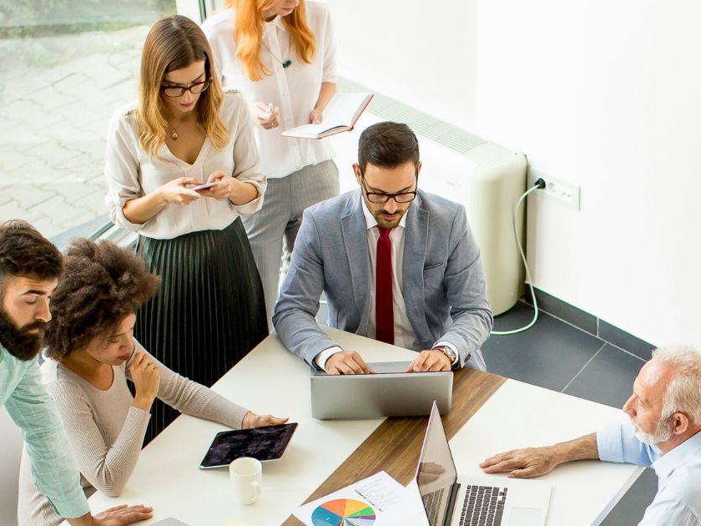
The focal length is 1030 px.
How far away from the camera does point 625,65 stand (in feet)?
13.2

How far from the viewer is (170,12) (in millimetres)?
4768

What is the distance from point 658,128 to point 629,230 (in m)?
0.47

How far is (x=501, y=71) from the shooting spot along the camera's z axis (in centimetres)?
455

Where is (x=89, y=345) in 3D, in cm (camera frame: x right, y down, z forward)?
(-66, 21, 261)

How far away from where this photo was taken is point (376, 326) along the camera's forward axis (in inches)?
129

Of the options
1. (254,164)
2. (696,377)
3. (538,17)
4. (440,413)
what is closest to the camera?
(696,377)

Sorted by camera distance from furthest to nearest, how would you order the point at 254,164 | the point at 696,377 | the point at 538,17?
the point at 538,17
the point at 254,164
the point at 696,377

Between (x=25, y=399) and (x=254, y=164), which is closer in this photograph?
(x=25, y=399)

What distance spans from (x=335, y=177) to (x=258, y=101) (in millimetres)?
467

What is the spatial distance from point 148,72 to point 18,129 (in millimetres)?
1097

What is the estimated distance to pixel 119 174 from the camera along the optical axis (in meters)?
3.21

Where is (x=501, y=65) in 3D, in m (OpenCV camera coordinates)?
(0.67, -0.88, 4.54)

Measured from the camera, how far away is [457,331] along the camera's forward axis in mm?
3069

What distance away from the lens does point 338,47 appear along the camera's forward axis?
202 inches

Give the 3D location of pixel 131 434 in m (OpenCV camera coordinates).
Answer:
(-0.55, 0.43, 2.61)

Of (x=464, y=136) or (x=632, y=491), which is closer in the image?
(x=632, y=491)

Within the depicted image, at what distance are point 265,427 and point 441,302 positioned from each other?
2.60 feet

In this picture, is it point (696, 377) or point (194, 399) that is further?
point (194, 399)

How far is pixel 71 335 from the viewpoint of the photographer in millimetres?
2577

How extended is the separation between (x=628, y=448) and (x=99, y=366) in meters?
1.38

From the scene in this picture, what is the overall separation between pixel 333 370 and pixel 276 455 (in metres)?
0.36

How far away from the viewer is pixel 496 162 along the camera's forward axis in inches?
178
